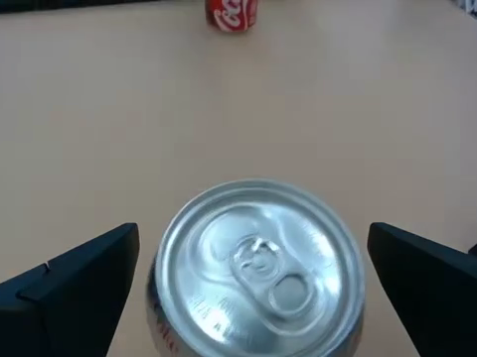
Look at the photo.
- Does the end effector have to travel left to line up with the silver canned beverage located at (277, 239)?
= no
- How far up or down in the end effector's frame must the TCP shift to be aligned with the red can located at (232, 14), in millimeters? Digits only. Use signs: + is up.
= 116
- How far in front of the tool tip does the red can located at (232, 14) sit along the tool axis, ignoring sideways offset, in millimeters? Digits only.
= 347
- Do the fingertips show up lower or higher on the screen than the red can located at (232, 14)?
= lower
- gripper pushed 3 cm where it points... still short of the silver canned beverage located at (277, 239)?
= no
